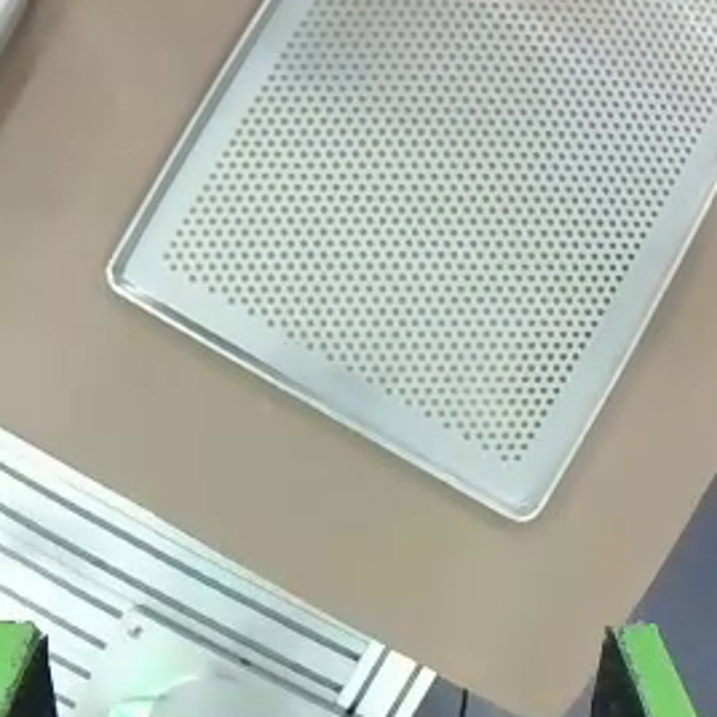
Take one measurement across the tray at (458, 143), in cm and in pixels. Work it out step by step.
Physical span ≈ 31.2 cm
Edges: (252, 16), (681, 264)
Apparent span = √((681 - 252)² + (264 - 16)²) = 496 px
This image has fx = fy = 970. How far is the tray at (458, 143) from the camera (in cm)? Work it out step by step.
Distance from the camera = focal length · physical span / apparent span = 970 · 31.2 / 496 = 61.0 cm
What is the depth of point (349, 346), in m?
0.592
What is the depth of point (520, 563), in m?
0.601
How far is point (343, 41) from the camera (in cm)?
58.4
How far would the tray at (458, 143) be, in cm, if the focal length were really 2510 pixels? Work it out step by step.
Distance from the camera = focal length · physical span / apparent span = 2510 · 31.2 / 496 = 157.9 cm
